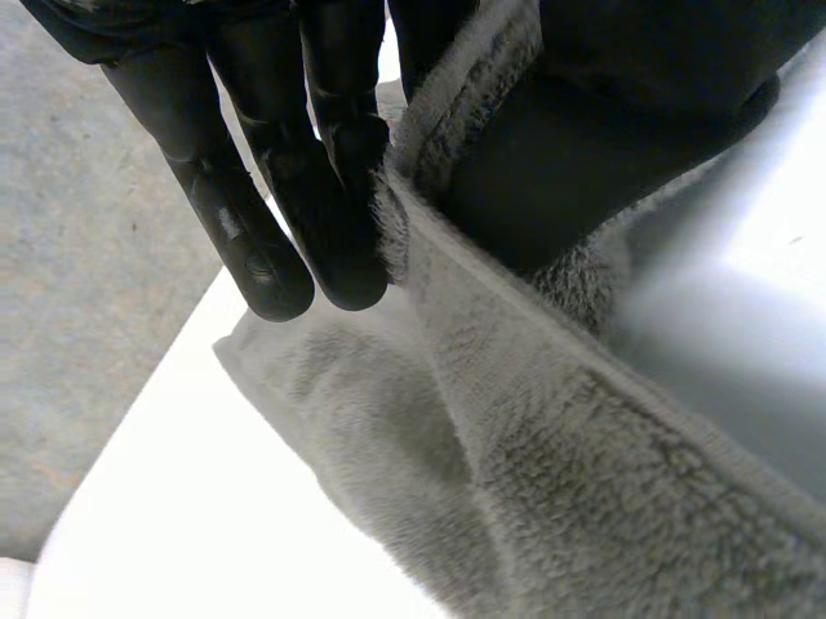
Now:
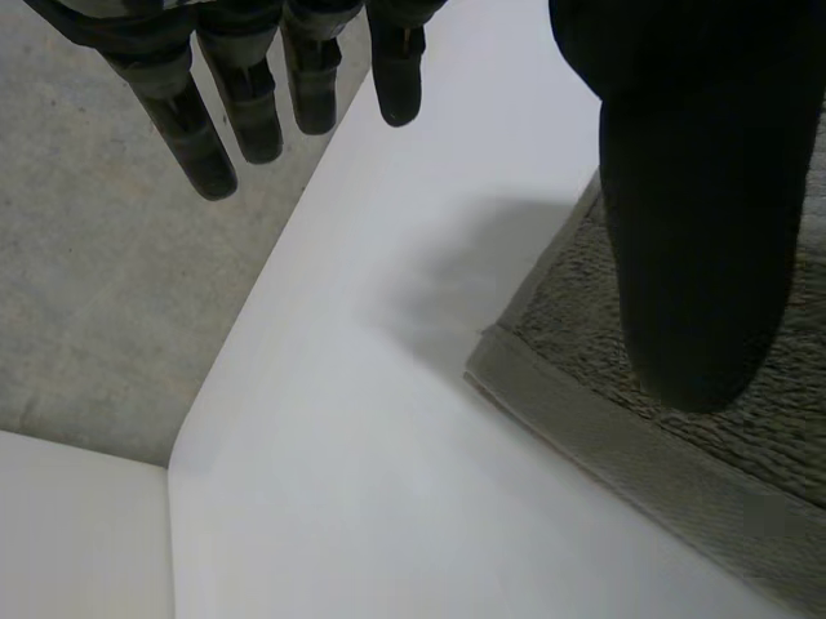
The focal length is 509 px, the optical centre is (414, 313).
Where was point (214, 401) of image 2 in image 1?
[94, 492]
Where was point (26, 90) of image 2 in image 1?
out of view
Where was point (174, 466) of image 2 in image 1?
[42, 561]
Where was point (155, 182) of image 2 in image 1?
[59, 280]
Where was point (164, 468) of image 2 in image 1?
[33, 563]
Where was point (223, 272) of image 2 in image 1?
[120, 364]
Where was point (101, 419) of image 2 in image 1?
out of view
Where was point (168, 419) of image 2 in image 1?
[44, 511]
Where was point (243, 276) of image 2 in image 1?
[139, 368]
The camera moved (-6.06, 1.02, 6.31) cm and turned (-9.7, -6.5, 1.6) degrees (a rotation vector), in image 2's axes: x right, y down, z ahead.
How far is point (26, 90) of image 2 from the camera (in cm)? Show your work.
In image 1: out of view, so can't triangulate
Depth ≈ 42.0 cm
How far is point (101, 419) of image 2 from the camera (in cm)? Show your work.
In image 1: out of view, so can't triangulate
Depth ≈ 51.6 cm
